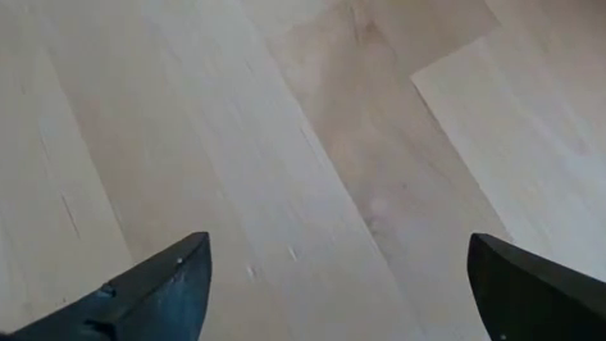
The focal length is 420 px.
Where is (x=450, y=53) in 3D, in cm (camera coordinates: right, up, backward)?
(6.3, 5.0, -17.8)

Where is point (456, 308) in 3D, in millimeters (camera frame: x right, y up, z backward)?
(58, -52, -154)

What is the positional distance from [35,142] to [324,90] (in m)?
0.134

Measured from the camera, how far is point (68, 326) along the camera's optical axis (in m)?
0.060

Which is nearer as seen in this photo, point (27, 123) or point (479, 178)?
point (479, 178)

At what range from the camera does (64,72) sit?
196 mm

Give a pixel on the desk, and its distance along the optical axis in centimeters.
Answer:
(318, 121), 17.7 centimeters

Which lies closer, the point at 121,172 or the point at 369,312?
the point at 369,312

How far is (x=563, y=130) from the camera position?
165 millimetres

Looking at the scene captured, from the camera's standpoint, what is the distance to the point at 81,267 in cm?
17.3

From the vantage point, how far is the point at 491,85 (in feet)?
0.567

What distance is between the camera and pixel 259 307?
0.529ft

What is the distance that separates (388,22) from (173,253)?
142 millimetres

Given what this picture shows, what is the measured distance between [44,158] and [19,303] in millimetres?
63

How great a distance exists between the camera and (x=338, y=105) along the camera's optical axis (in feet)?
0.583

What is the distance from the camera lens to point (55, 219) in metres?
0.179

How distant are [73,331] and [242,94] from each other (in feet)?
0.451

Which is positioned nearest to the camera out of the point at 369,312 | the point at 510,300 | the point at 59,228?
the point at 510,300
